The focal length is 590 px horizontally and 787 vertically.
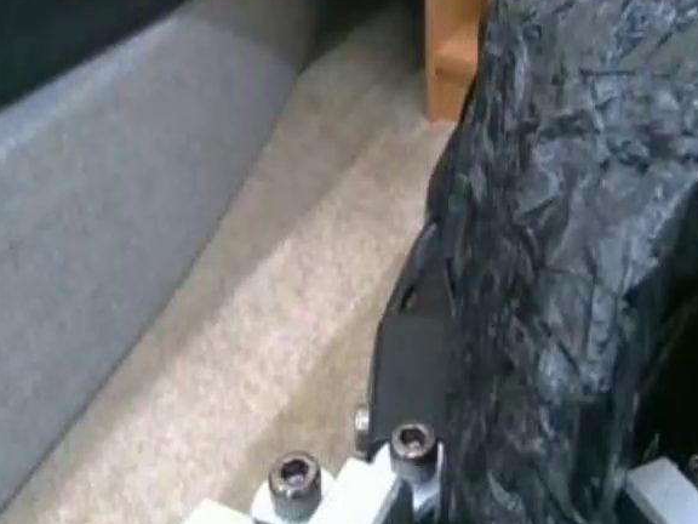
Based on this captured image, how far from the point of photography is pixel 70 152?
0.45m

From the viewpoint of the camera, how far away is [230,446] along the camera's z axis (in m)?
0.46

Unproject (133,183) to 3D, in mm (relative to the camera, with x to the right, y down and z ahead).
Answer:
(-176, -48, 513)

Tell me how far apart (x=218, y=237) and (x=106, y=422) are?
194 mm

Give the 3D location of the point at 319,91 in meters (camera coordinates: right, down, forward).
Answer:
(-0.039, -0.175, 0.830)

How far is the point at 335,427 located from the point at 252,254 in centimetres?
20.2

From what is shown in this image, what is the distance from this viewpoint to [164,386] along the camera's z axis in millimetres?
508

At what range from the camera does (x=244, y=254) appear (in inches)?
24.12

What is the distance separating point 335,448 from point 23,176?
256mm

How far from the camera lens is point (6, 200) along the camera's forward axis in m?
0.41

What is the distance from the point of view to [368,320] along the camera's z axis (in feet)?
1.75

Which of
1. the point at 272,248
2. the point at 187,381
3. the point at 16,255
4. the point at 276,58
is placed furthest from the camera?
the point at 276,58

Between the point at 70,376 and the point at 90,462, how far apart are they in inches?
2.08

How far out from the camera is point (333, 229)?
24.53 inches

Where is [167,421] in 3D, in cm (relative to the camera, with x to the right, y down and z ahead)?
(-14.2, 9.5, 48.3)

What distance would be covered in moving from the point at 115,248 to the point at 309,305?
0.17m

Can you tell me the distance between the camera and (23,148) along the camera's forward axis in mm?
419

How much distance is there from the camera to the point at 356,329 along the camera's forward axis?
52.7 centimetres

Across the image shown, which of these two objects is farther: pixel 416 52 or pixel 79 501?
pixel 416 52

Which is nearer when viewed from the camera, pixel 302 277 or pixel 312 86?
pixel 302 277

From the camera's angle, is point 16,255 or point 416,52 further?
point 416,52

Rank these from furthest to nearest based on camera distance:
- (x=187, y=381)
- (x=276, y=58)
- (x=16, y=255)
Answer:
(x=276, y=58), (x=187, y=381), (x=16, y=255)

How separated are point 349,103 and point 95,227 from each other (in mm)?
397
